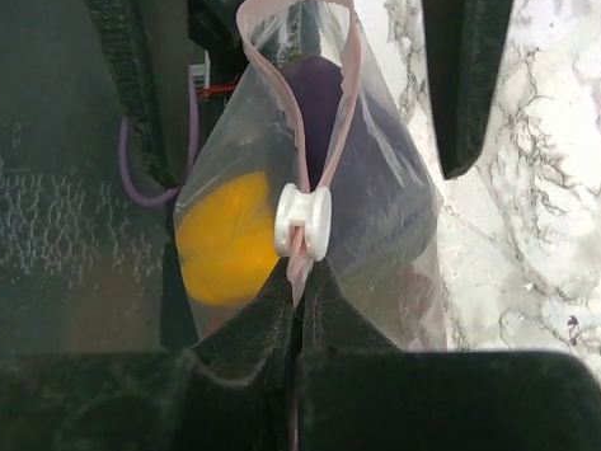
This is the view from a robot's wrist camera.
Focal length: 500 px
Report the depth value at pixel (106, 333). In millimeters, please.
Roughly 472 mm.
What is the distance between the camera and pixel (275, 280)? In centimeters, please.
It's 11.9 cm away.
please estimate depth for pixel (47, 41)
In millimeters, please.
Depth: 555 mm.
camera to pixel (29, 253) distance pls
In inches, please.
Somewhere near 19.7 in.
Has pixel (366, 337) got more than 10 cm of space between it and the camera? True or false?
false
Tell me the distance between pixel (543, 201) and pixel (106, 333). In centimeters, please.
42.1 cm
